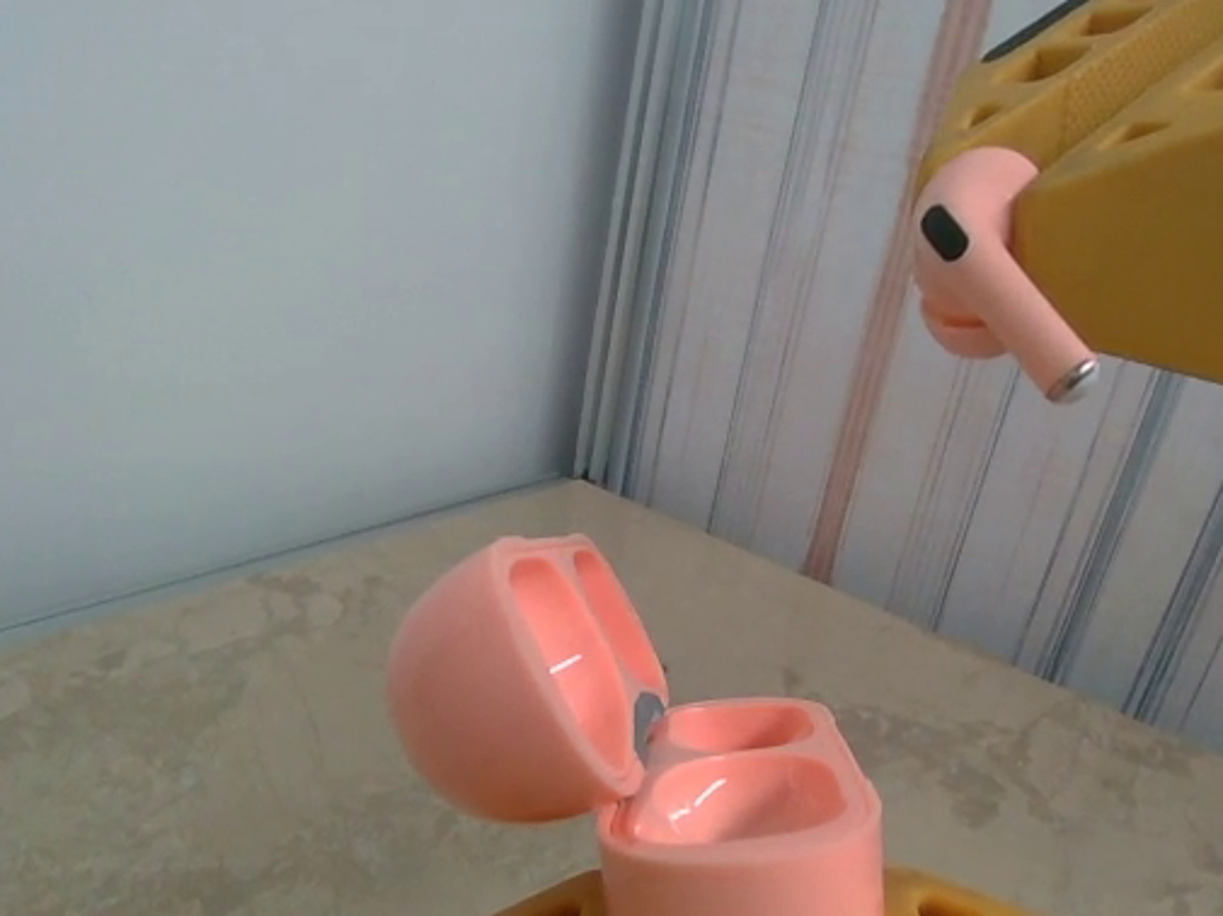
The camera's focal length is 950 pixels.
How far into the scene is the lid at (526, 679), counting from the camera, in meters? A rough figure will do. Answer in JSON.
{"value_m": 0.06}
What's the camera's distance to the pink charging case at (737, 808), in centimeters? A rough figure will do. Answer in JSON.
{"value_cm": 7}
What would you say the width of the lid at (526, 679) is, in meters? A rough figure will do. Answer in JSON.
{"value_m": 0.02}
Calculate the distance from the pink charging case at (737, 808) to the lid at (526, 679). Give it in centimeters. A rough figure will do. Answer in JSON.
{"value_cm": 2}
